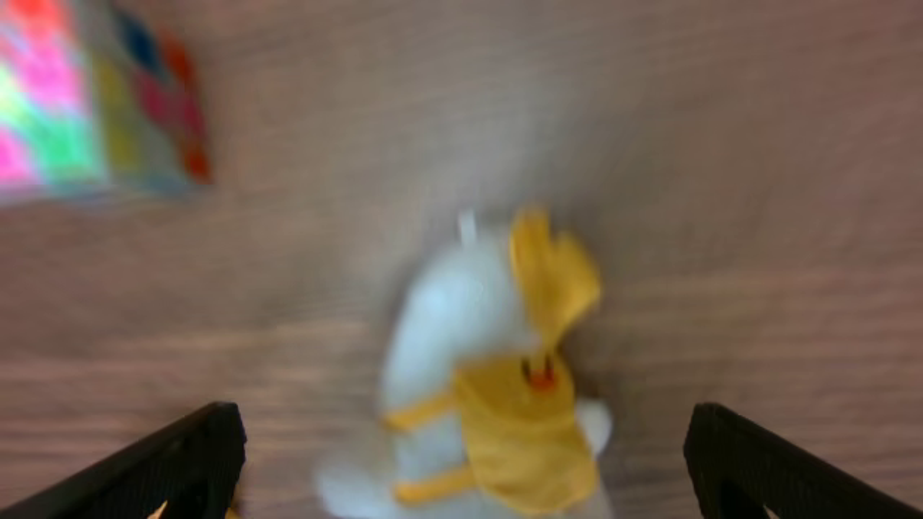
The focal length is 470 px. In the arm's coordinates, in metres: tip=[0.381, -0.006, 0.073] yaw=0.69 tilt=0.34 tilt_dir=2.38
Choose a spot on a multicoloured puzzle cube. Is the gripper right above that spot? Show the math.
Multicoloured puzzle cube: at (101, 114)
Going straight down, the gripper lands at: (461, 383)
Error right in the image ≈ -0.105 m
Error up in the image ≈ 0.072 m
Image right, in the arm's axes = (cos(yaw), sin(yaw)) = (cos(0.69), sin(0.69)) = (0.771, 0.637)
Image up, in the arm's axes = (-sin(yaw), cos(yaw)) = (-0.637, 0.771)
Move = error right × image right + error up × image up = -0.105 × (0.771, 0.637) + 0.072 × (-0.637, 0.771) = (-0.127, -0.011) m
Goal = tip + move = (0.381, -0.006) + (-0.127, -0.011) = (0.254, -0.017) m
Distance to move = √((-0.127)² + (-0.011)²) = 0.127 m
Lined up (within 0.02 m)? 0.127 ≥ 0.02, so no
